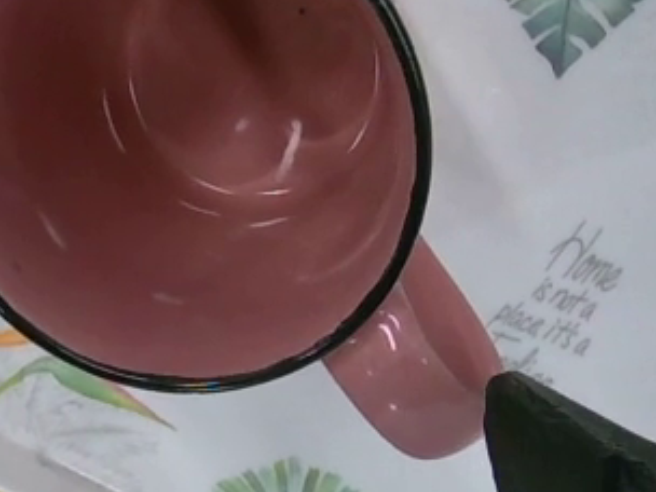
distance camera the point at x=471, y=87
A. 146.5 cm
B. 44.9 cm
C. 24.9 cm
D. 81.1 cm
C.

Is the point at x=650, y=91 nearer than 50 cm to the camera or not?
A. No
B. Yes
B.

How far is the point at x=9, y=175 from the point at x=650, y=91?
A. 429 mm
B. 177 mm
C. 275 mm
B.

